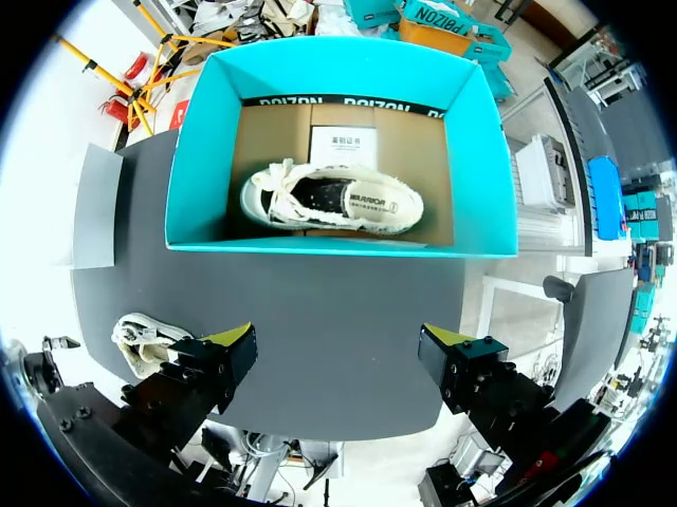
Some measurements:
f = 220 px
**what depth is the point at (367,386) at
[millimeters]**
It's 355 mm away.

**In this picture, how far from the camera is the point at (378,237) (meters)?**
Depth: 0.329 m.

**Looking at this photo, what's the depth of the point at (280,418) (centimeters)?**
That's 35.3 cm.

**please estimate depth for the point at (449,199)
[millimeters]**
Approximately 346 mm.

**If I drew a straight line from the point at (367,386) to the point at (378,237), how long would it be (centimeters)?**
They're about 27.0 cm apart.

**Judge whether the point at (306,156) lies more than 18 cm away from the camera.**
yes

